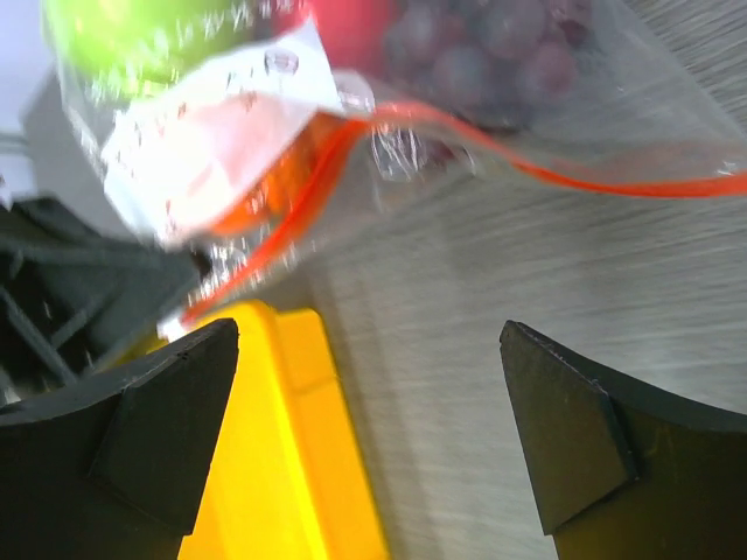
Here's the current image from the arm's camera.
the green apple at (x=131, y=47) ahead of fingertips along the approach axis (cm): 10
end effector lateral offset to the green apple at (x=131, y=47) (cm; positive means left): 9
